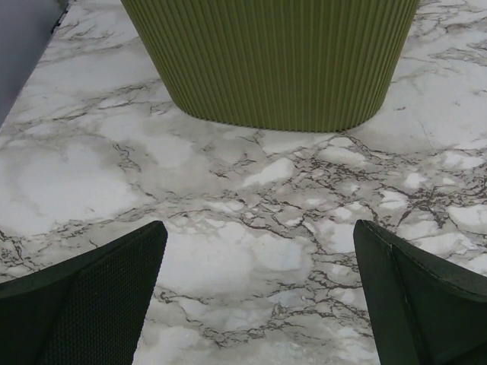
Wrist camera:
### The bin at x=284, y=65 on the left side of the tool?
no

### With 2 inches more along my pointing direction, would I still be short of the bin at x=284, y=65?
yes

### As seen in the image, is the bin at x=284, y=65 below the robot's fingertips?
no

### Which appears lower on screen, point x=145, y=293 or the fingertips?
point x=145, y=293

